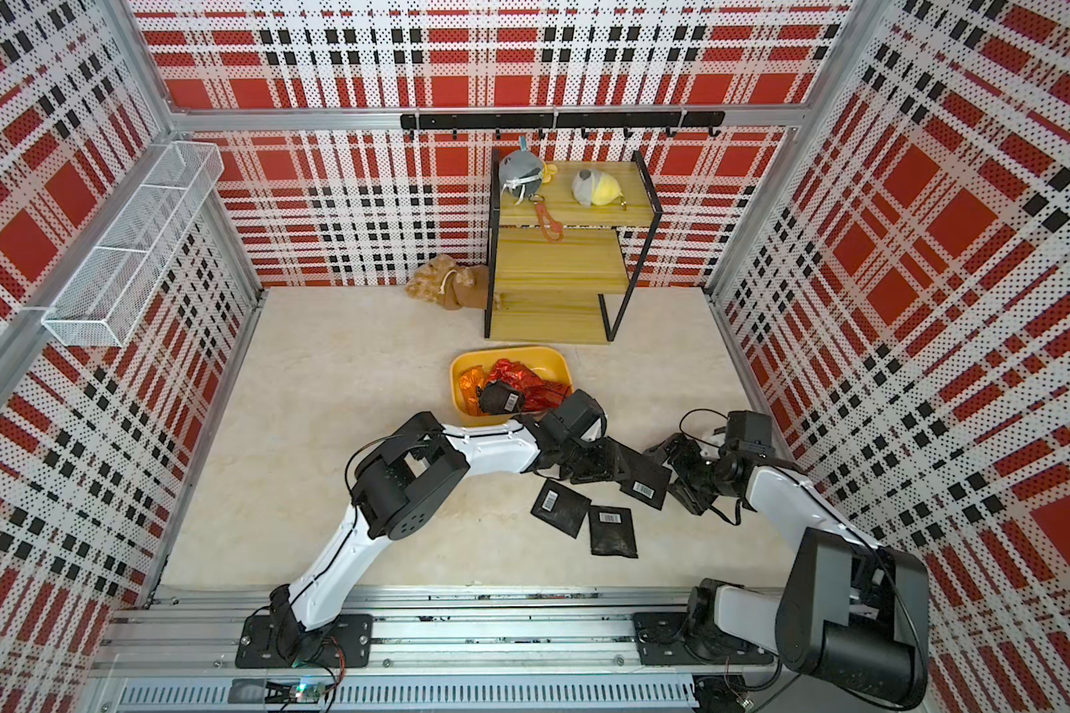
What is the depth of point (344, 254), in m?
1.219
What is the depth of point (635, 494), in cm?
90.2
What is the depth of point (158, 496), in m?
0.900
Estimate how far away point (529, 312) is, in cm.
118.9
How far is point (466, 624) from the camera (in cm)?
77.6
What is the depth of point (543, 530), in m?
0.863
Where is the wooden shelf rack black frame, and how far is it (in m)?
(565, 238), 0.847 m
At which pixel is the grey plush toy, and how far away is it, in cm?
(521, 172), 86.7 cm
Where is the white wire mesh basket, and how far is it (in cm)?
(102, 304), 69.7 cm
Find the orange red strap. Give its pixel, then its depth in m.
(554, 230), 0.861 m
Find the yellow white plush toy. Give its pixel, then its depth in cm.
(591, 186), 86.6 cm
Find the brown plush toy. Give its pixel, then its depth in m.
(455, 286), 1.111 m
